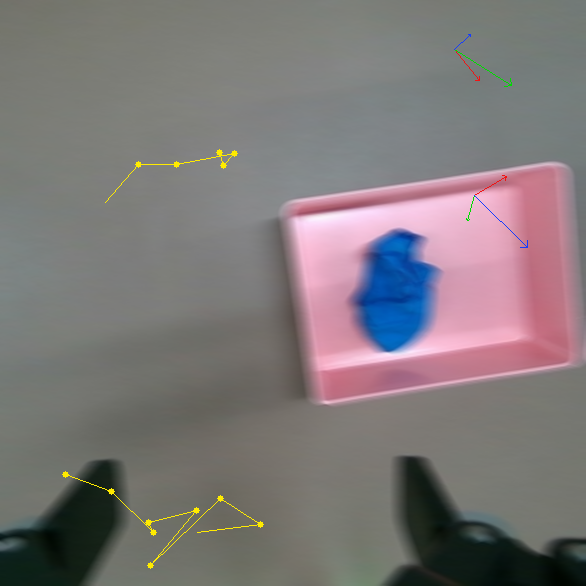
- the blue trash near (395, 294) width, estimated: 91 mm.
